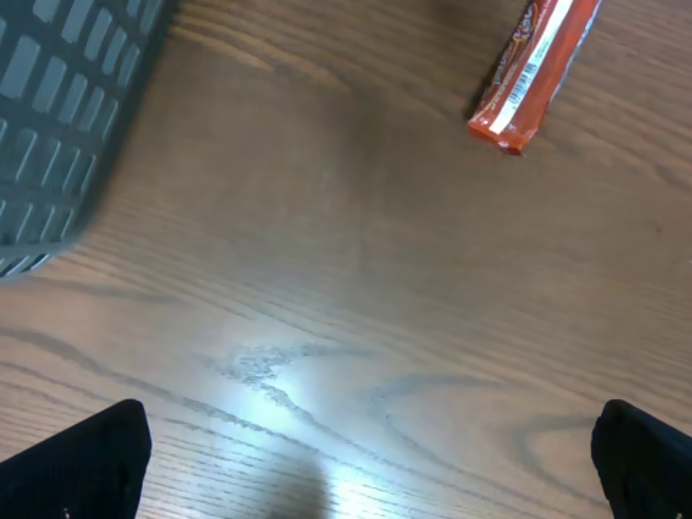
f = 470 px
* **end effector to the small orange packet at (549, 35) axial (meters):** 0.290
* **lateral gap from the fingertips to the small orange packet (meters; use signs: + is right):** 0.126
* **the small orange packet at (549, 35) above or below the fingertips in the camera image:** above
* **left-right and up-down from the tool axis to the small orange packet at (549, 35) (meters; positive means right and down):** (0.126, -0.071)
